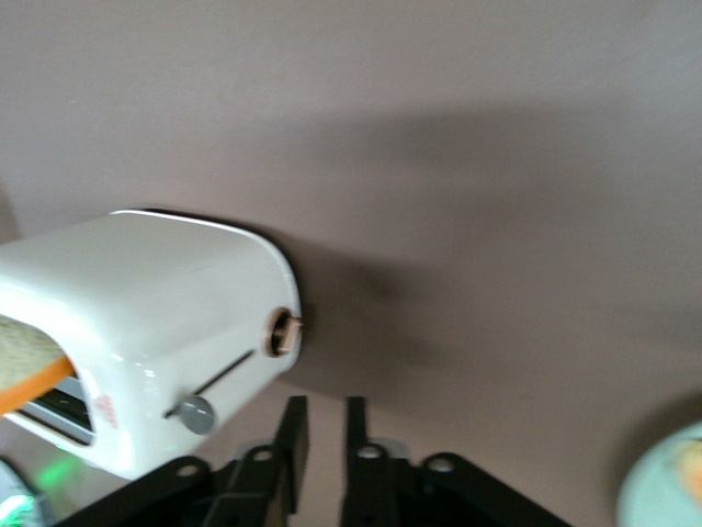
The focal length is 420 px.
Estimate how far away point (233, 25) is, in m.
0.30
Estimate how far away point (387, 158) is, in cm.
28.4
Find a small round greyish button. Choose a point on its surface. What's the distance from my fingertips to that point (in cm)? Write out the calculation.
Where the fingertips would meet: at (329, 409), depth ≈ 15.5 cm
Small round greyish button: at (195, 412), depth ≈ 23.3 cm
Ahead = object depth - fingertip depth = 23.3 - 15.5 = 7.8 cm
Right of the fingertips ≈ -7.9 cm
Down from the fingertips ≈ 2.9 cm
Straight-line distance = sqrt(ahead^2 + right^2 + down^2) = sqrt(7.8^2 + (-7.9)^2 + 2.9^2) = 11.5 cm
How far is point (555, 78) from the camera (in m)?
0.23
